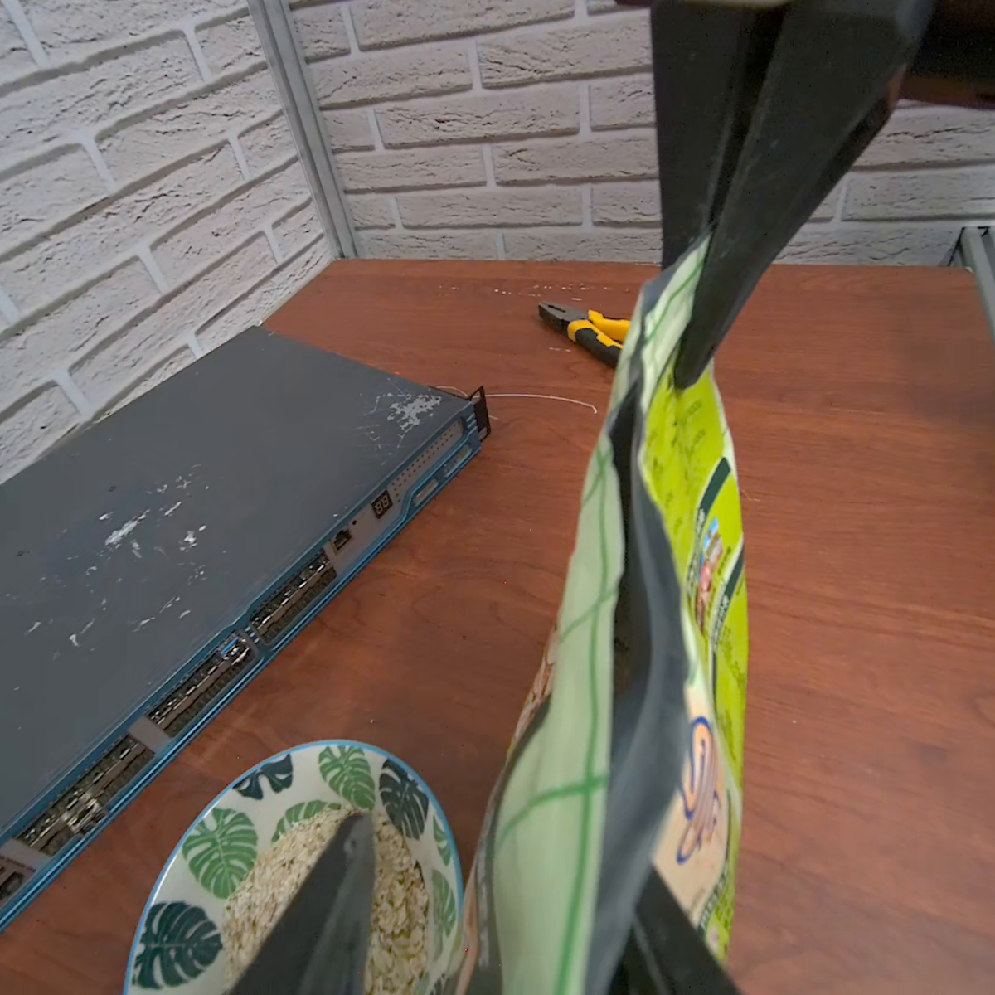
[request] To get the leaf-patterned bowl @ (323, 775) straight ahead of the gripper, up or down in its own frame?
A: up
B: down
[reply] B
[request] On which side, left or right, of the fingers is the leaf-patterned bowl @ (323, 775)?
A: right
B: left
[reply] B
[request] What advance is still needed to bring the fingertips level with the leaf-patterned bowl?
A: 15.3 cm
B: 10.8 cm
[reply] B
